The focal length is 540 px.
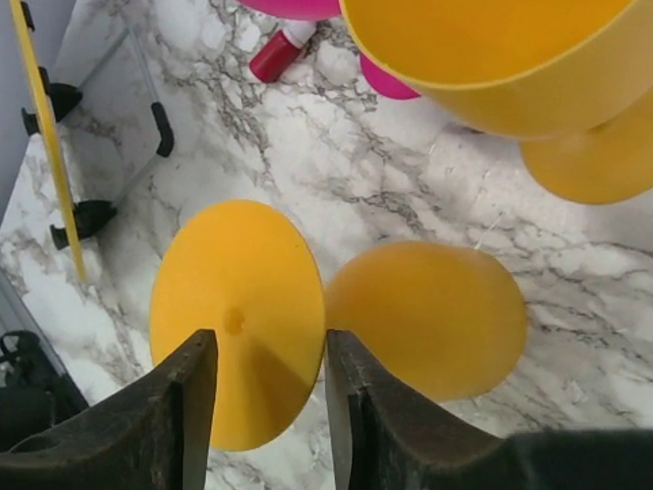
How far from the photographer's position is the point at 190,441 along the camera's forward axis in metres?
0.104

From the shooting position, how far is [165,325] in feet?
0.546

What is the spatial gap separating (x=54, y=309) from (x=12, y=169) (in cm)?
22.8

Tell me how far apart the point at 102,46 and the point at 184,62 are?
0.143m

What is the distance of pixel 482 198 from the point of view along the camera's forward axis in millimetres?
288

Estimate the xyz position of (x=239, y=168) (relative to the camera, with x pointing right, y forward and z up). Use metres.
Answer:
(-0.065, 0.398, 0.057)

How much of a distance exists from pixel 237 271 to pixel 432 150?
0.613 feet

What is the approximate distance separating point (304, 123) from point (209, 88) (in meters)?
0.109

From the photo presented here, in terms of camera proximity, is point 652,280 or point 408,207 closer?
point 652,280

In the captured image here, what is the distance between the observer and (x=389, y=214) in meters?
0.320

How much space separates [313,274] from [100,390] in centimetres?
41.1

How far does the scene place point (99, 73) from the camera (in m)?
0.532

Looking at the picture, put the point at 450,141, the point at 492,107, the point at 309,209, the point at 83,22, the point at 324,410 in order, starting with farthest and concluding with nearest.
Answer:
the point at 83,22, the point at 309,209, the point at 324,410, the point at 450,141, the point at 492,107

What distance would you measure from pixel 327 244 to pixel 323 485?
15.1cm

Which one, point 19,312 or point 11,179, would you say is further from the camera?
point 11,179

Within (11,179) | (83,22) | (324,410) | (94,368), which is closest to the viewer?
(324,410)

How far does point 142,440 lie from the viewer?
74 mm

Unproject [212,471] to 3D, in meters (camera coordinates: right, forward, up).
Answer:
(-0.084, 0.380, -0.167)

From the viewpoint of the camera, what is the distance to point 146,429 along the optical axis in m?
0.078

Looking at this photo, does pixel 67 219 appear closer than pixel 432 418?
No

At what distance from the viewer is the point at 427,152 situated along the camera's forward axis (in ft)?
1.016

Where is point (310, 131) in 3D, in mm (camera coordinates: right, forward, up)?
(-11, 362, 75)

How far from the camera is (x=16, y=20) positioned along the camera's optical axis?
1.084 ft
